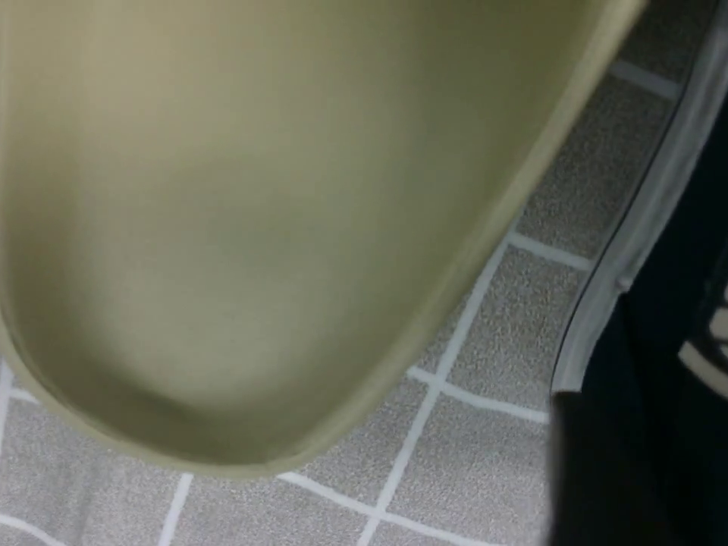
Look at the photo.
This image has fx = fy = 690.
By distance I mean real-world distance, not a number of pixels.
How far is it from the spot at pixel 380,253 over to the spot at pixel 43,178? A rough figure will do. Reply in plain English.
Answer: Straight-line distance, the spot at pixel 380,253 to the spot at pixel 43,178: 7 cm.
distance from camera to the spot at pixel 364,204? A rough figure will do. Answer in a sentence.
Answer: The camera is separated from the spot at pixel 364,204 by 14 cm.
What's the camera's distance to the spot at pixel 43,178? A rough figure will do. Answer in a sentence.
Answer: The spot at pixel 43,178 sits 13 cm from the camera.
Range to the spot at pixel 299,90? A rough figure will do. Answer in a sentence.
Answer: Relative to the camera, the spot at pixel 299,90 sits at a depth of 14 cm.
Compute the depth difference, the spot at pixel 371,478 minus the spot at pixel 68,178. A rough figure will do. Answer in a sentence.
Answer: From the camera, the spot at pixel 371,478 is more distant than the spot at pixel 68,178 by 4 cm.
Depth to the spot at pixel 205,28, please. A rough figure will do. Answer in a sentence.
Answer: Along the camera's viewing axis, the spot at pixel 205,28 is 13 cm out.
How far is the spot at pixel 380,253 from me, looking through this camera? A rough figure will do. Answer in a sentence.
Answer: The spot at pixel 380,253 lies at roughly 14 cm from the camera.
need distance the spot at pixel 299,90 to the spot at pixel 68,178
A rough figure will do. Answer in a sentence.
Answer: distance from the spot at pixel 299,90 to the spot at pixel 68,178 is roughly 5 cm
